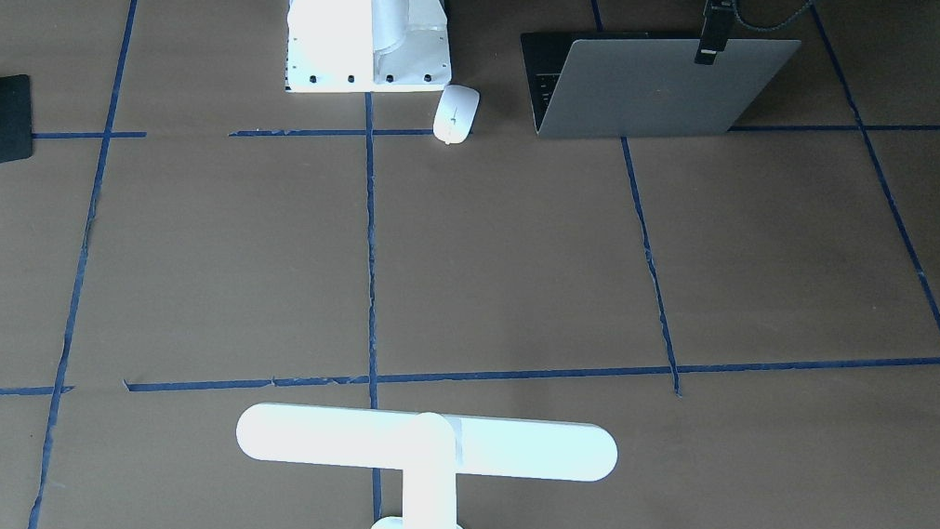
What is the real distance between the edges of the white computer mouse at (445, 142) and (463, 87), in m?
0.106
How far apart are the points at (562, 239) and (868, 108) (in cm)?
60.3
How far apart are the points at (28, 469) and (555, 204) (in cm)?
78.5
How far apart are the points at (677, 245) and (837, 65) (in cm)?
49.9
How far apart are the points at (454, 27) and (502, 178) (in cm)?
30.4
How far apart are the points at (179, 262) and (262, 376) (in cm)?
20.6
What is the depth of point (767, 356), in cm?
87.6
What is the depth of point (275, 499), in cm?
77.0
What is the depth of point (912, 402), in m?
0.853
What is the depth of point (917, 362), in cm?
88.1
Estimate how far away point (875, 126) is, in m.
1.052
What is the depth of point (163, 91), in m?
1.011
